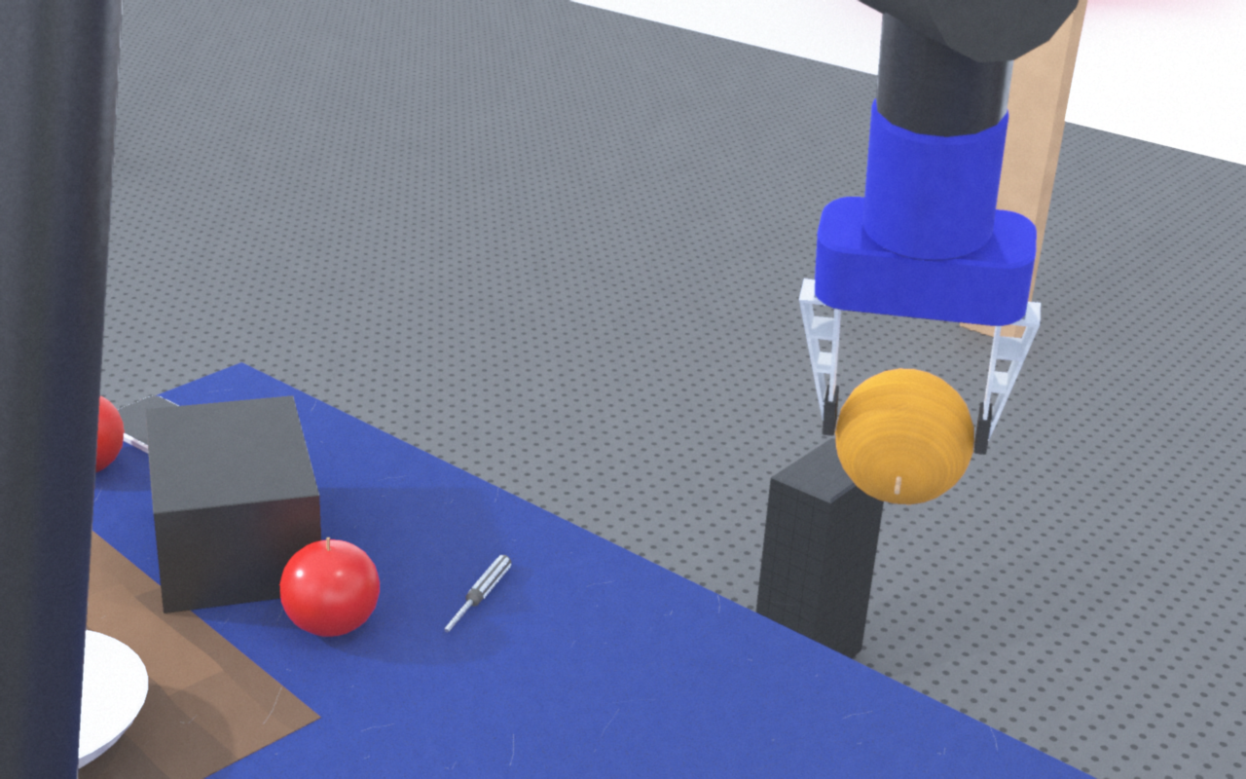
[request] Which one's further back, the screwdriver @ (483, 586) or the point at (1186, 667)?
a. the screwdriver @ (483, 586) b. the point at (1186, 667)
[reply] b. the point at (1186, 667)
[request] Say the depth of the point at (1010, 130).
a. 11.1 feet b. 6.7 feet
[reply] a. 11.1 feet
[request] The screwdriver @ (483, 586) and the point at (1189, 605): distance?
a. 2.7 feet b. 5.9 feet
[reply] b. 5.9 feet
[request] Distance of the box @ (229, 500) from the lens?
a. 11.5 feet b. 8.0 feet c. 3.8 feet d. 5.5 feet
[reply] c. 3.8 feet
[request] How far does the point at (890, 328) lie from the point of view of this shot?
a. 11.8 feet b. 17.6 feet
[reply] a. 11.8 feet
